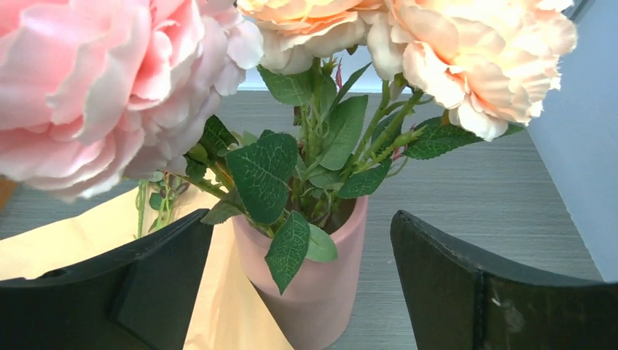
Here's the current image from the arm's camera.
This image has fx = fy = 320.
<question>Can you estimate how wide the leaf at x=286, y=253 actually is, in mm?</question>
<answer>19 mm</answer>
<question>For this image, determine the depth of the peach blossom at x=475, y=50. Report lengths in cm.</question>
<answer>10.7 cm</answer>
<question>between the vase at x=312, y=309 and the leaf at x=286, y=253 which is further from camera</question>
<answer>The vase</answer>
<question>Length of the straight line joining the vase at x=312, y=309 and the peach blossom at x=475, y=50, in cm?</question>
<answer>21.2 cm</answer>
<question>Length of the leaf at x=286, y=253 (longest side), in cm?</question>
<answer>3.6 cm</answer>
